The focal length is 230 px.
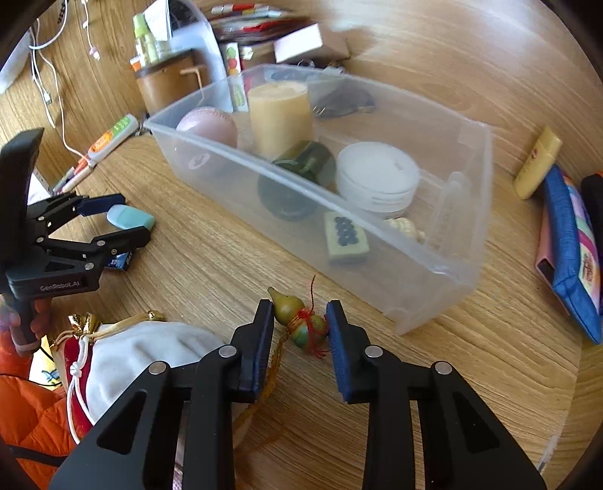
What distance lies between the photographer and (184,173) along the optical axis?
18.6 cm

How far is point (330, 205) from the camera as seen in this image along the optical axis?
8.5cm

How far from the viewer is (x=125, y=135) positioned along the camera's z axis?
285 mm

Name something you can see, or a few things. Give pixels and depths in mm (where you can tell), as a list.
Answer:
- blue pencil case [569,241]
- white jar [377,177]: 151 mm
- white drawstring pouch [143,354]
- mahjong tile [344,237]: 97 mm

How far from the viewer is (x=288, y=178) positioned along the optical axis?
9.3 centimetres

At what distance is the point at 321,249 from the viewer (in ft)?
0.41

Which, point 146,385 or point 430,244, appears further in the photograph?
point 430,244

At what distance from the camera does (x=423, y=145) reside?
17.8 centimetres

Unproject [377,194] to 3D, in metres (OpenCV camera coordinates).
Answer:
(0.052, -0.037, 0.145)

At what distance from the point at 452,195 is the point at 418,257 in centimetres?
14.0

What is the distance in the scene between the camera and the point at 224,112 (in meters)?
0.18

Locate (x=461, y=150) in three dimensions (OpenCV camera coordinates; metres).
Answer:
(0.143, -0.087, 0.153)

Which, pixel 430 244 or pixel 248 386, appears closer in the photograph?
pixel 248 386

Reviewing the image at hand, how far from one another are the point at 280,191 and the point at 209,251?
91mm

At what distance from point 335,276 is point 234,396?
0.09 meters

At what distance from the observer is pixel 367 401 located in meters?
0.06

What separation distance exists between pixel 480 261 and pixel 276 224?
0.11 meters

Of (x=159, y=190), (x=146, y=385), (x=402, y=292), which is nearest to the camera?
(x=146, y=385)
